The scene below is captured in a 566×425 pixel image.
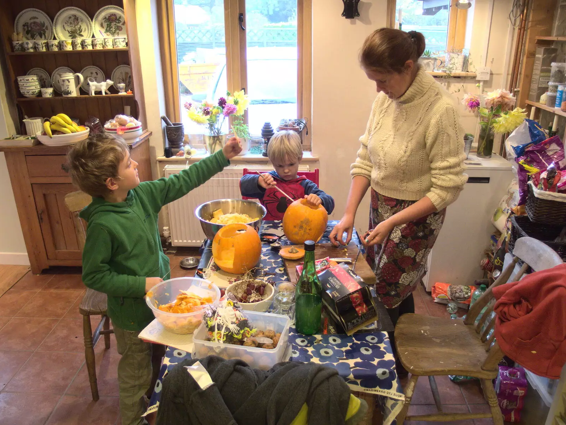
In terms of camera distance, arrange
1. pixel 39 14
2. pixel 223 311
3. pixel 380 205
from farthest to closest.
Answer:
pixel 39 14 → pixel 380 205 → pixel 223 311

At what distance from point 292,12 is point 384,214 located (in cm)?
197

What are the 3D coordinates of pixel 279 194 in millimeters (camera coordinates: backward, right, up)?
(-2154, -15, 87)

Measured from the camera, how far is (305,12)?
3.08m

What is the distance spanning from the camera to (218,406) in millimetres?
868

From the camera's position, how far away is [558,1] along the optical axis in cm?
249

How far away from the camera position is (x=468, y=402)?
6.64 ft

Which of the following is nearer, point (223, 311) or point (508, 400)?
point (223, 311)

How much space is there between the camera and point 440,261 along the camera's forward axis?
9.13ft

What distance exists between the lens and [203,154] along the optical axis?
333cm

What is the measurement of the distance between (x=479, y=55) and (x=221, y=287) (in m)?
2.49

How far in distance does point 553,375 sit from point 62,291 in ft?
9.34

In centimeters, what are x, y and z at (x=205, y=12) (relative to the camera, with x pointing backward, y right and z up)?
(-316, -55, 143)

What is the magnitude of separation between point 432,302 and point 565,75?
1468 mm

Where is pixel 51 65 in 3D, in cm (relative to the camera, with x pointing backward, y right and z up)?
(-314, -165, 104)

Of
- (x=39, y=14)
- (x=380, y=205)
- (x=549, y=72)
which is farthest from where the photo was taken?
(x=39, y=14)

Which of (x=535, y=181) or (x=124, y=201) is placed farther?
(x=535, y=181)

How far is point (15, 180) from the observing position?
2.95 m

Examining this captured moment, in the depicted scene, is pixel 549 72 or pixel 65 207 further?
pixel 65 207

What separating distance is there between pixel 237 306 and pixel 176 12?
271cm

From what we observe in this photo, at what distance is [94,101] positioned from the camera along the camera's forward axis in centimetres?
322

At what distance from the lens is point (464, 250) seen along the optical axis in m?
2.75

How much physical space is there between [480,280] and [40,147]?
9.49 ft
